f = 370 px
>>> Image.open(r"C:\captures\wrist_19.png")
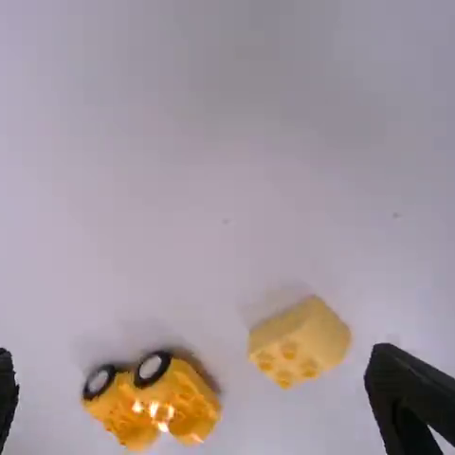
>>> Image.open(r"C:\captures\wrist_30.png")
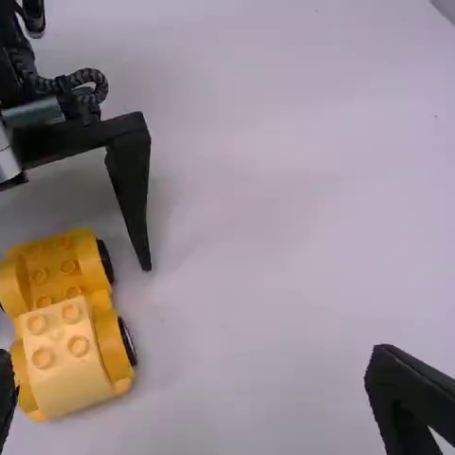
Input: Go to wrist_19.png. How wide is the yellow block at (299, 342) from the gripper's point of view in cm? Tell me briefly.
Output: Probably around 5.3 cm.
